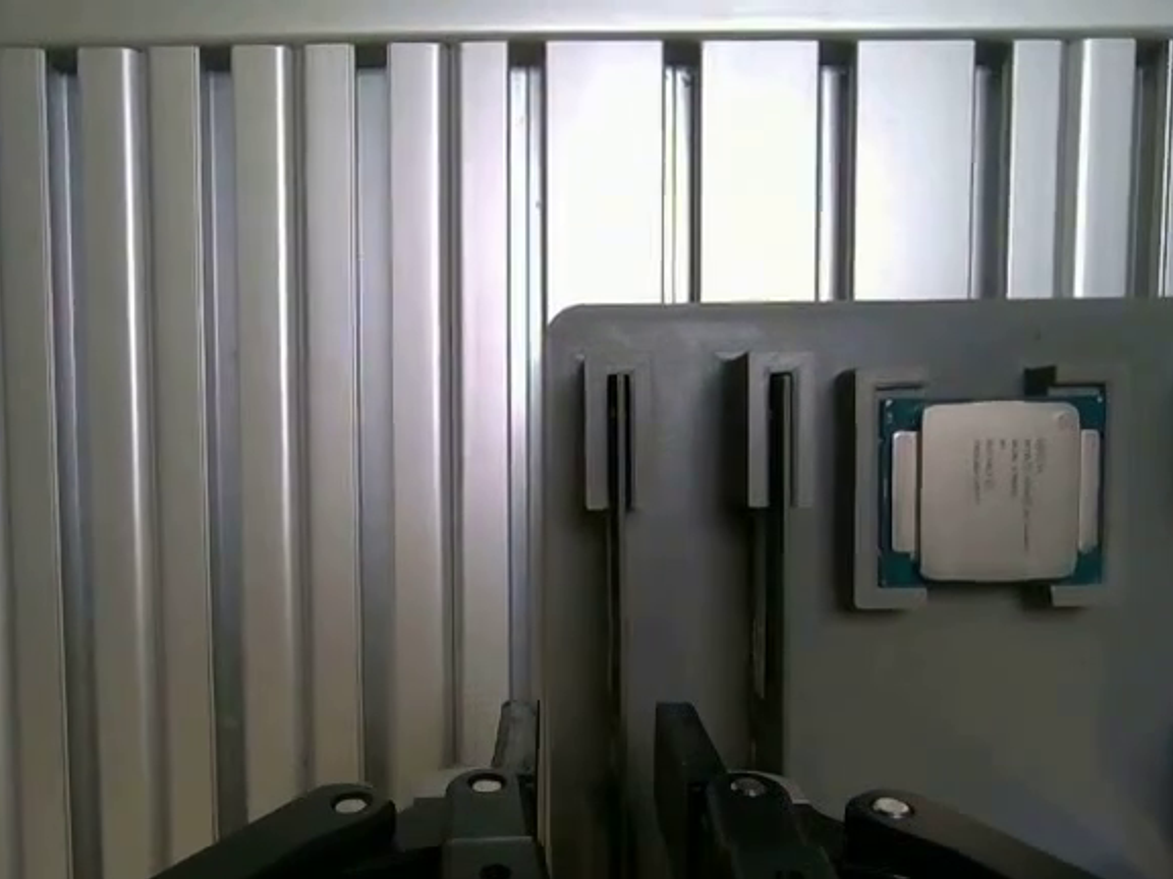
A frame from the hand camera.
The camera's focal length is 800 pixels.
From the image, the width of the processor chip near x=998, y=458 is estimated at 38 millimeters.
